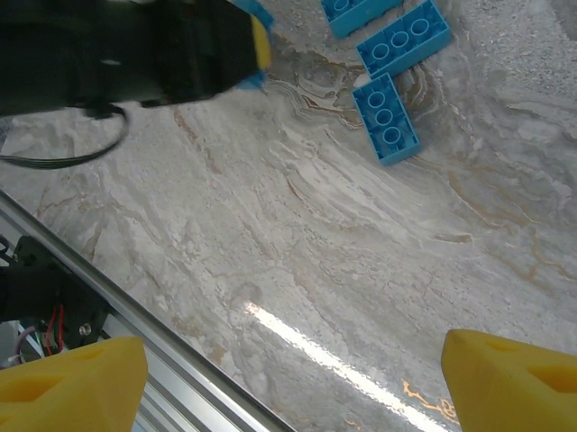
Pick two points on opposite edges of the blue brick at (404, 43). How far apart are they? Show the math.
Physical size ~ 3.6 cm
Edge pixels: (392, 23), (416, 62)
Size in pixels = sqrt((416 - 392)**2 + (62 - 23)**2) = 46 px
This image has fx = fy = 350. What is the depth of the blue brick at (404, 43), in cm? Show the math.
Distance from the camera = focal length * physical size / size in pixels = 350 * 3.6 / 46 = 27.4 cm
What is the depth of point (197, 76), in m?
0.199
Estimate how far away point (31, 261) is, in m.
0.462
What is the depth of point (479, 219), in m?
0.250
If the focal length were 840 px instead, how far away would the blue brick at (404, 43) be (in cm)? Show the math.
Distance from the camera = focal length * physical size / size in pixels = 840 * 3.6 / 46 = 65.7 cm
